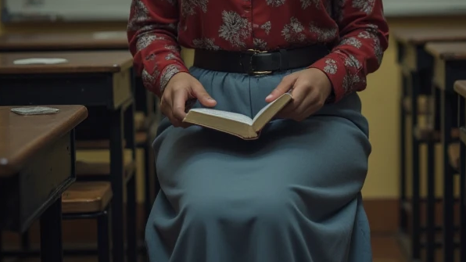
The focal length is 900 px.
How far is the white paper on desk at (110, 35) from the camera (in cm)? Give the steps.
Endpoints: (93, 35), (126, 35)
Physical span ≈ 13.3 cm
Apparent span = 126 - 93 = 33 px
Distance from the camera = focal length * physical span / apparent span = 900 * 13.3 / 33 = 362.7 cm
